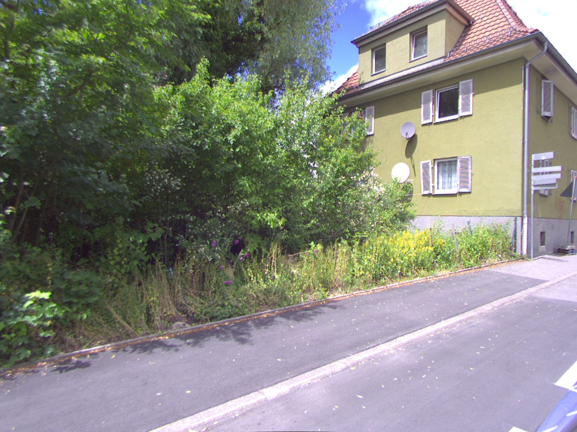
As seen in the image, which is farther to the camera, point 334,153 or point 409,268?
point 334,153

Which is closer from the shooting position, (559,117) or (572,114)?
(559,117)

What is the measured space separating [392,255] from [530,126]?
8098mm

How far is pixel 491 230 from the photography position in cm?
1138

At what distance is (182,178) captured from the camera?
610 centimetres

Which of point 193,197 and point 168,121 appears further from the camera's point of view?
point 193,197

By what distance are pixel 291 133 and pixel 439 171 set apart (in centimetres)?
948

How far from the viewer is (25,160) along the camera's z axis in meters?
3.78

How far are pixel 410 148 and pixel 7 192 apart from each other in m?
13.8

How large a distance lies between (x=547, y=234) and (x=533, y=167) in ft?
9.82

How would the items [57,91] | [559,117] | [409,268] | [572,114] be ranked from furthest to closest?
[572,114]
[559,117]
[409,268]
[57,91]

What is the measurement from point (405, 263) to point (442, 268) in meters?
1.47

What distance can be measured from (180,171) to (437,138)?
11132 mm

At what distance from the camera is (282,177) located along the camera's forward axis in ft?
22.9

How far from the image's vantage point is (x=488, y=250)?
1066 cm

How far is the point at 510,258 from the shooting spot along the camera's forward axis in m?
10.8

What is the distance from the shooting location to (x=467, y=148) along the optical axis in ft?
42.8

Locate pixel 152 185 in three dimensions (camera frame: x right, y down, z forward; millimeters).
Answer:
(-2058, -450, 5449)

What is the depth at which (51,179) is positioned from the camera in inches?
170

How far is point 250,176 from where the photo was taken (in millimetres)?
6305

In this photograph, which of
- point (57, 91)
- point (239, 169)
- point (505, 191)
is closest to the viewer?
point (57, 91)

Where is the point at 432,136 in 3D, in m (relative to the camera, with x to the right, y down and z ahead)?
(5.72, -3.04, 14.12)

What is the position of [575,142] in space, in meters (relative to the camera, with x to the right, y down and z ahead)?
(12.81, -3.15, 15.75)
